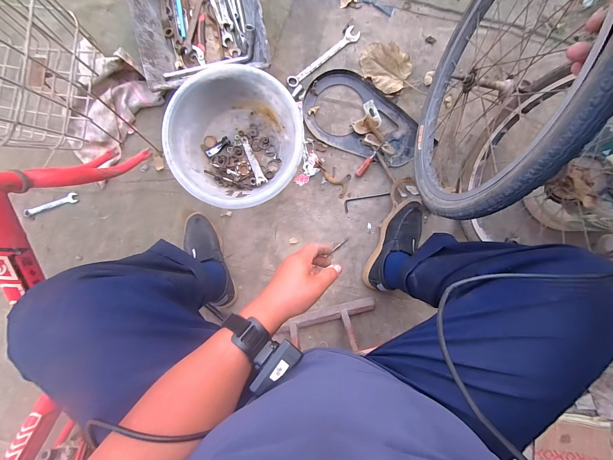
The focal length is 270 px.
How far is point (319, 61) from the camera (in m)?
0.75
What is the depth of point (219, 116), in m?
0.65
